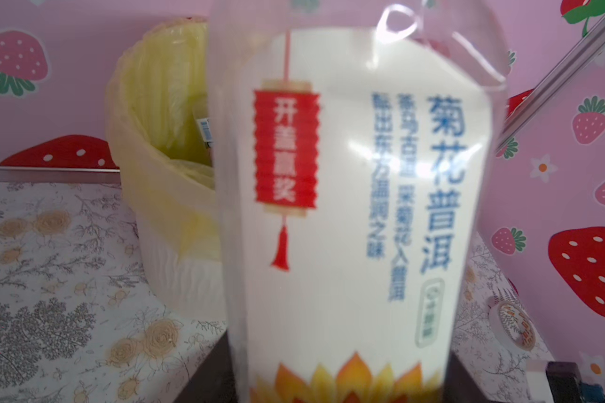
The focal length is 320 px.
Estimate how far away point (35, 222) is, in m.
0.44
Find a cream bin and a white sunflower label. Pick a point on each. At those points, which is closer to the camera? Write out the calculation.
Cream bin: at (168, 274), depth ≈ 36.1 cm
White sunflower label: at (353, 151), depth ≈ 4.8 cm
Compare the depths: 4.8 < 36.1
Closer: white sunflower label
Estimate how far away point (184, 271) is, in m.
0.34
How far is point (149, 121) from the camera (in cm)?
36.1
